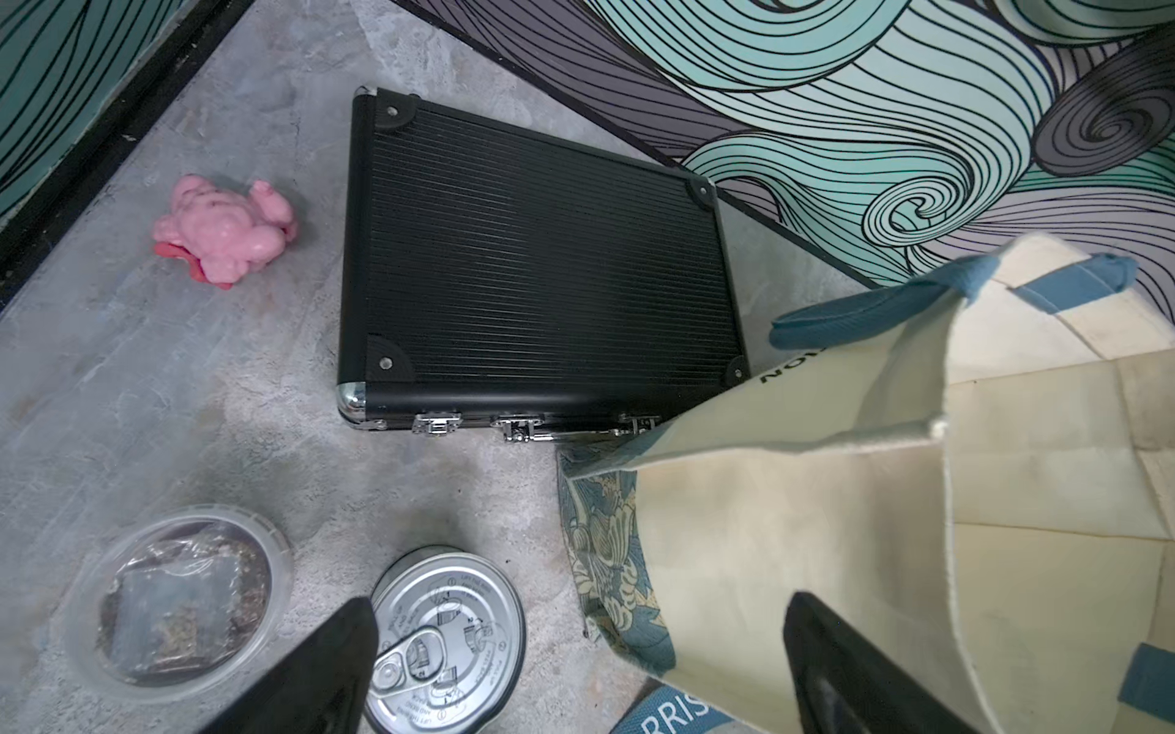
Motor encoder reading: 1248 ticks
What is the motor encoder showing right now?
1248 ticks
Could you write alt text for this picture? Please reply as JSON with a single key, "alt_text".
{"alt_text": "Overhead view of assorted objects on a mottled grey surface beside a panel with a swirling wave pattern, with dark gripper fingers at the bottom edge."}
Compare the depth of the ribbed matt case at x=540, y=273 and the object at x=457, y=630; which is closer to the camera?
the object at x=457, y=630
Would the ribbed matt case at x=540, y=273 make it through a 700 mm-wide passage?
yes
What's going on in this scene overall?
A camera looks down on a mottled grey surface holding a black ribbed case, a small pink figure, a can with a ring pull, a clear round tub and an open cream bag with blue trim. A panel with swirling teal, purple and black lines runs along the top right. Two dark gripper fingers poke in at the bottom.
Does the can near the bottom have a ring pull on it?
Yes, there is a ring pull on top of the can.
